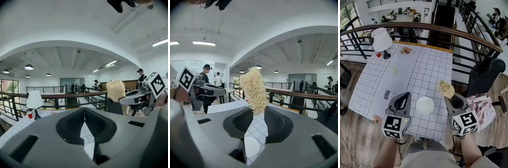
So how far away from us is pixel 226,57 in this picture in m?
3.24 meters
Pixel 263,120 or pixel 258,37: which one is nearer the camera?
pixel 263,120
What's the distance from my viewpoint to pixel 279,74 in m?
5.98 meters
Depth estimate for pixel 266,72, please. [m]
7.23 meters
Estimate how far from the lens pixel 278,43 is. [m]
2.51 meters
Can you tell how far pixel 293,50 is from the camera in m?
2.74 meters
